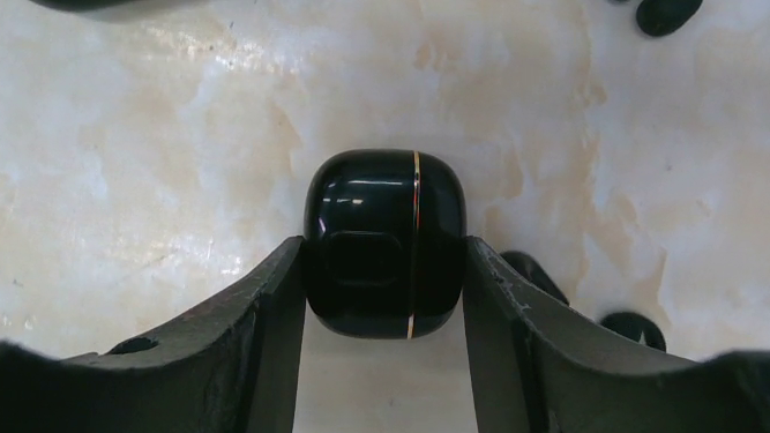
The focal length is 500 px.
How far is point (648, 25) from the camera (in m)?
0.140
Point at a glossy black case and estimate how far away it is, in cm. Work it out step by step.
Location: (385, 201)
Edge pixels: (380, 339), (388, 150)
Size in pixels = sqrt((388 - 380)^2 + (339 - 150)^2) = 189 px
True size: about 5.2 cm
Depth = focal length * true size / size in pixels = 500 * 5.2 / 189 = 13.8 cm
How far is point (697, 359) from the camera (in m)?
0.169
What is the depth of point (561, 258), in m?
0.158
